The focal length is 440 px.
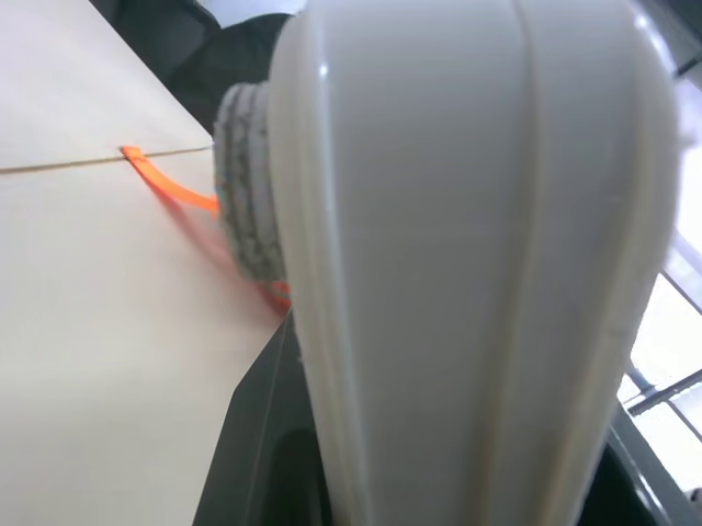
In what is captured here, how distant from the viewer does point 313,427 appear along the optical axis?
0.059 metres

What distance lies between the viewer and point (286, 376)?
0.064 m

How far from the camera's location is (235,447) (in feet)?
0.189

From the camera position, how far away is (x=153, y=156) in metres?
0.355

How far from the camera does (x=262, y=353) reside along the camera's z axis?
6.8 centimetres

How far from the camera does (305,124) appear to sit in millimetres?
50
